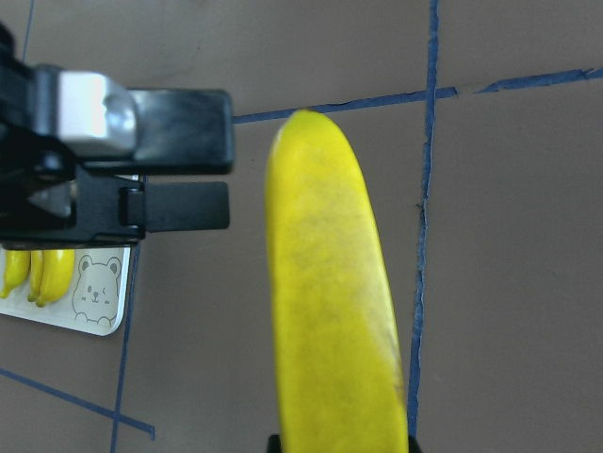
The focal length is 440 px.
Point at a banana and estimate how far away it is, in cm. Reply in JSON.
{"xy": [340, 387], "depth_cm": 11.5}
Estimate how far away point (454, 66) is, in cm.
41.5
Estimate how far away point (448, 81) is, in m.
0.42
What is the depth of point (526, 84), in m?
0.38
